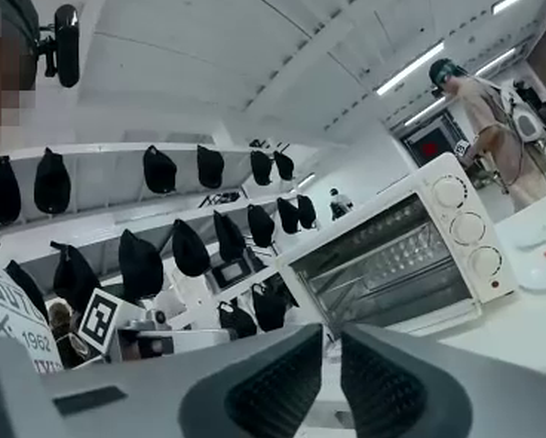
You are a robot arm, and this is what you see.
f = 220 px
Find the distance between the spot at pixel <315, 180> and the camera. Measure in feet. -> 17.0 feet
Camera-to-spot at pixel <402, 42> range? Measure in feet. -> 7.7 feet
Given the spot at pixel <339, 82> and the spot at pixel <413, 187>, return the one closer to the camera. -> The spot at pixel <413, 187>
How far does the spot at pixel <158, 43> lie from the point of view of this shot? Measure in feet. -> 4.8 feet
Looking at this photo, what's the depth of the spot at pixel <175, 85>? Measure in feet. -> 6.4 feet
